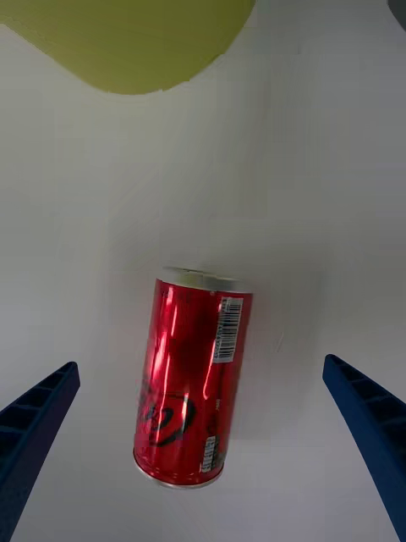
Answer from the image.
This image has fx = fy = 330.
Q: Which one is more in the foreground, the light green bin near column 126, row 43 or the can near column 194, row 377?
A: The can is closest.
Q: Give your best guess for how wide the can near column 194, row 377 is. I need it in inches.
A: It measures about 2.0 in.
Q: How long do you think the can near column 194, row 377 is, in inches?
A: Looks like 4.1 in.
Q: What's the spatial distance between the can near column 194, row 377 and the light green bin near column 126, row 43, in inches?
A: Roughly 7.6 in in a straight line.
